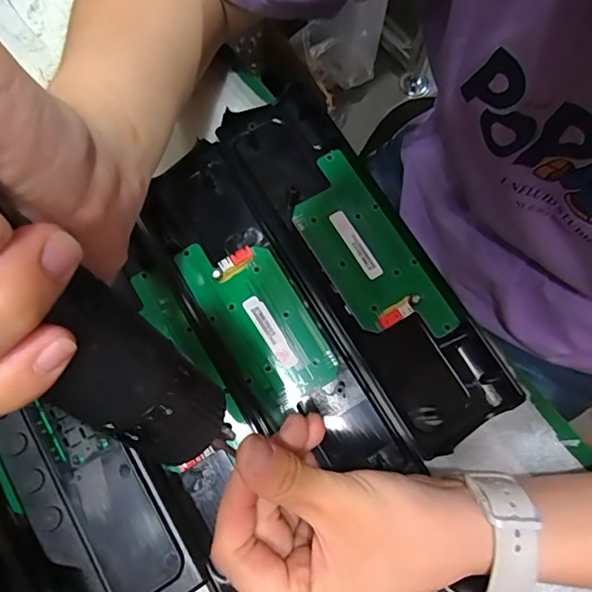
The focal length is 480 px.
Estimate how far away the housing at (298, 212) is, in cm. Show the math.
Edges: (247, 110), (474, 431)
Real size ≈ 24.7 cm
Size in pixels = √((474 - 247)² + (431 - 110)²) = 393 px
Distance from the camera = focal length × real size / size in pixels = 480 × 24.7 / 393 = 30.2 cm
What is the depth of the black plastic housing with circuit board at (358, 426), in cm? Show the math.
Edges: (198, 140), (390, 471)
Real size ≈ 23.5 cm
Size in pixels = √((390 - 198)² + (471 - 140)²) = 383 px
Distance from the camera = focal length × real size / size in pixels = 480 × 23.5 / 383 = 29.5 cm
